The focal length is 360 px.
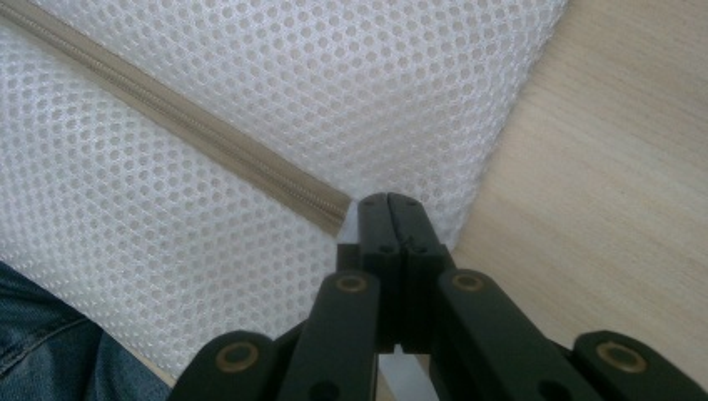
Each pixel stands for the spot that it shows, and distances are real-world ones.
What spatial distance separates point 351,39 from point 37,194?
10.7 cm

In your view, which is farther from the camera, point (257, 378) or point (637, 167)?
point (637, 167)

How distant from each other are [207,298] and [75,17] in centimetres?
10.2

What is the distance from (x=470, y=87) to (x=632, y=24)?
52 millimetres

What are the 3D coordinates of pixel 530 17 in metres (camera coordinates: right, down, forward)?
(0.048, -0.050, 0.099)

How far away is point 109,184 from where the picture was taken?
107 mm

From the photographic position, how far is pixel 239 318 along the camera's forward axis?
0.333 feet

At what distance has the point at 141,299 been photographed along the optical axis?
0.10 m

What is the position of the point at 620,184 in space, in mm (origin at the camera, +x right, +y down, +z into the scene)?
(75, -4, 101)

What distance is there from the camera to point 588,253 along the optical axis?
0.341ft

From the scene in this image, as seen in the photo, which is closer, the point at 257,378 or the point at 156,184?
the point at 257,378

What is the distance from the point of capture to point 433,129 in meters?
0.09

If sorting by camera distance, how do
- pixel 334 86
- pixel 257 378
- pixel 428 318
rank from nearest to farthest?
1. pixel 257 378
2. pixel 428 318
3. pixel 334 86

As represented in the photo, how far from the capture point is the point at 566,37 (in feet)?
0.34

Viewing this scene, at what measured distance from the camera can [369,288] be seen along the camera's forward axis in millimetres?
62

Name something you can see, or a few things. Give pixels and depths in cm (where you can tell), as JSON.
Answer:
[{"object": "zipper", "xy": [194, 121], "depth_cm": 10.7}, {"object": "mesh bag", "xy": [276, 76]}]

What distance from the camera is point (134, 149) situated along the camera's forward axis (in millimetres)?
107

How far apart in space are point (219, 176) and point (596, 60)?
0.367ft
